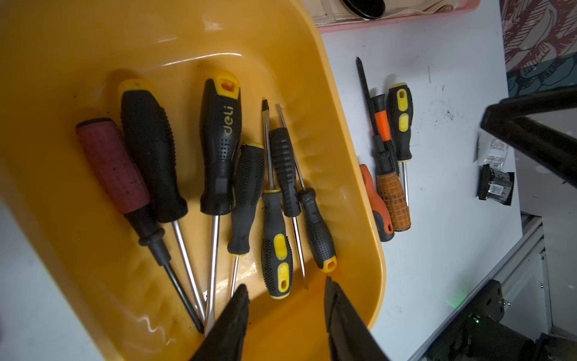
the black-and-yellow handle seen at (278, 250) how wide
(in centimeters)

2.2

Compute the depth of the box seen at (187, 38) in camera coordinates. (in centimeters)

13.5

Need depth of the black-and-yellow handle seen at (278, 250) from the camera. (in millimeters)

163

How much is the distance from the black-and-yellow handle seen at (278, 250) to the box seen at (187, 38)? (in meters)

0.157

